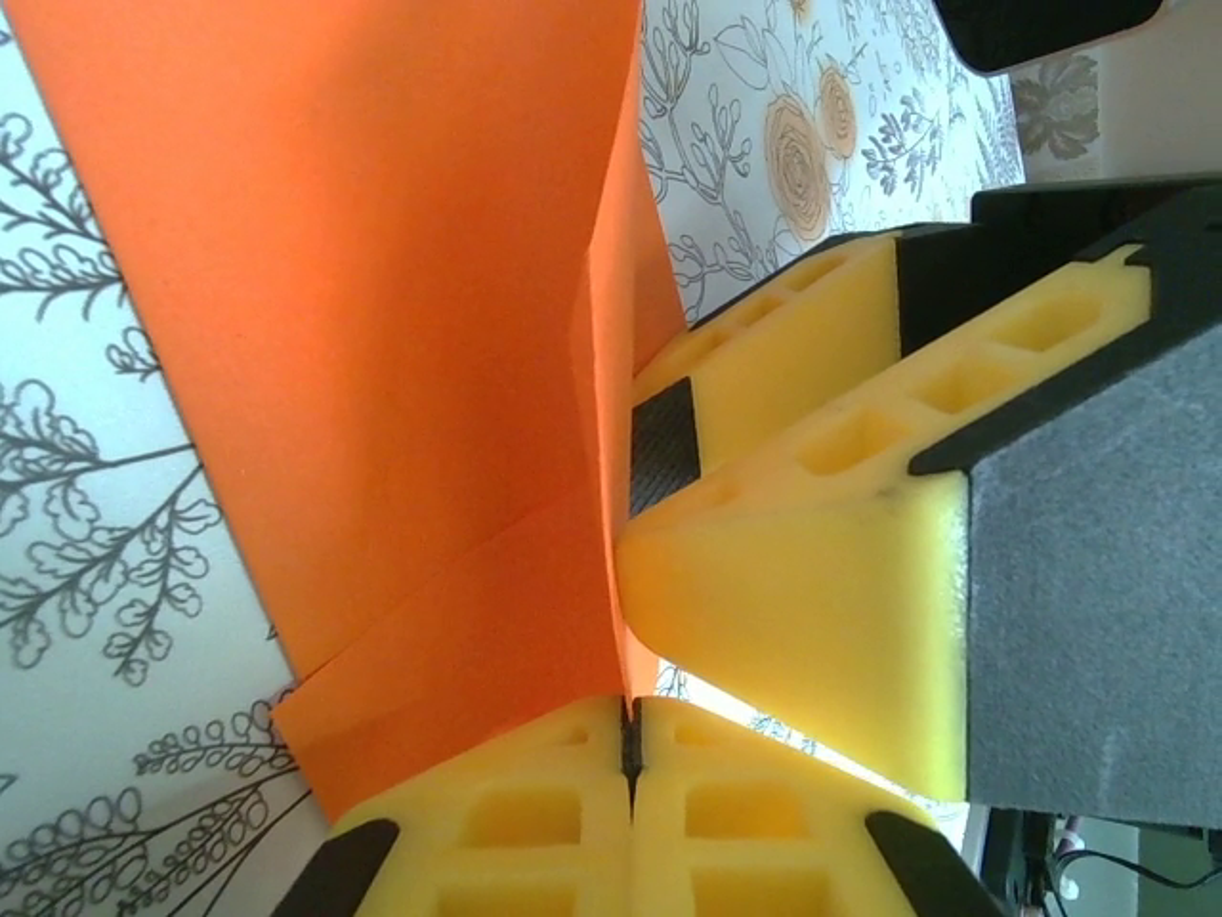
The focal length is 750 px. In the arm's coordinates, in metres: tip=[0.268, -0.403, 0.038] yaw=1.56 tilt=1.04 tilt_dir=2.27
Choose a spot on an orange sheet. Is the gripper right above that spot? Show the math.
Orange sheet: pixel (384, 237)
Spot straight below the gripper: (631, 732)
Gap right in the picture ≈ -0.026 m
Gap up in the picture ≈ 0.062 m
Picture right, in the arm's axes = (cos(yaw), sin(yaw)) = (cos(1.56), sin(1.56)) = (0.011, 1.000)
Picture up, in the arm's axes = (-sin(yaw), cos(yaw)) = (-1.000, 0.011)
Move = gap right × picture right + gap up × picture up = -0.026 × (0.011, 1.000) + 0.062 × (-1.000, 0.011) = (-0.062, -0.025) m
Target = tip + move = (0.268, -0.403) + (-0.062, -0.025) = (0.206, -0.428) m
Length of the move = √((-0.062)² + (-0.025)²) = 0.067 m
Lined up (within 0.02 m)? 0.067 ≥ 0.02, so no
